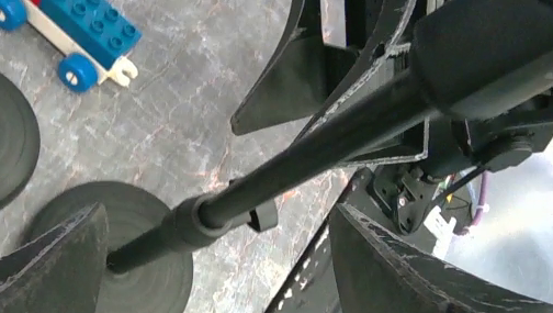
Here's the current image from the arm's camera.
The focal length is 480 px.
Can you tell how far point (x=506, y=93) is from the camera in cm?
9.5 cm.
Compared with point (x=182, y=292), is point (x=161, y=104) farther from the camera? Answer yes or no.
Yes.
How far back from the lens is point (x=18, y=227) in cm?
27.8 cm.
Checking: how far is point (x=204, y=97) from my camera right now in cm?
40.3 cm.
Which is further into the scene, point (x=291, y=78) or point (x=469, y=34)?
Point (x=291, y=78).
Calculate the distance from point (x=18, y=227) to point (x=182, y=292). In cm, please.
11.3 cm.
